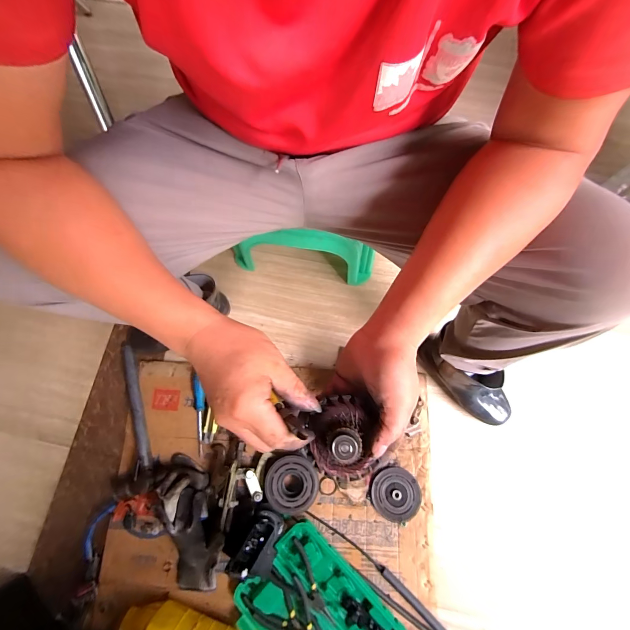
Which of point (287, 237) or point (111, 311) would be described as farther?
point (287, 237)

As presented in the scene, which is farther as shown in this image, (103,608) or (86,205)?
(103,608)

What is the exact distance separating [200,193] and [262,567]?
676 millimetres

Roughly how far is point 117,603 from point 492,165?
99.4 cm

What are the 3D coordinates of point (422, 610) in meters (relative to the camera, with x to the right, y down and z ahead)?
(0.216, 0.591, 0.603)

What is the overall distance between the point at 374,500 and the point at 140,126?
2.578 ft

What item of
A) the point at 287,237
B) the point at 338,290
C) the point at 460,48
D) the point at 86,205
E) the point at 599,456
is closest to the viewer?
the point at 460,48

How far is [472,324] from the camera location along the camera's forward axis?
43.8cm

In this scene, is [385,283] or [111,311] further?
[385,283]

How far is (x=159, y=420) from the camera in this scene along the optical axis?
706 millimetres

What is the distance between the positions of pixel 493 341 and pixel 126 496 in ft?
2.522

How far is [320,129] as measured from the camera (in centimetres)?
26.5

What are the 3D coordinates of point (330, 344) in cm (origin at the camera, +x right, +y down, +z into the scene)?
(3.9, 7.3, 75.5)

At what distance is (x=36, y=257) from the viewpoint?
23.1 centimetres

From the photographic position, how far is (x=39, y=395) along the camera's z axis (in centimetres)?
72.2

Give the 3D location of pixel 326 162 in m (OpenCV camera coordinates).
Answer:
(0.013, -0.175, 0.346)

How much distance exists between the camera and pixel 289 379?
0.879ft

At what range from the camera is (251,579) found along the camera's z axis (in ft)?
1.900

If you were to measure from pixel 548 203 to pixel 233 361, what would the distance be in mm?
300

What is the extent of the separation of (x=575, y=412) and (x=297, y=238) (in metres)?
1.457

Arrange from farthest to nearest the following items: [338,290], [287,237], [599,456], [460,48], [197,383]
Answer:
[599,456] → [338,290] → [197,383] → [287,237] → [460,48]

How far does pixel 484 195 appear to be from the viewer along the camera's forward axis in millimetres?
261

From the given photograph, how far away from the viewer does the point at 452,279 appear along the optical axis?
272 millimetres
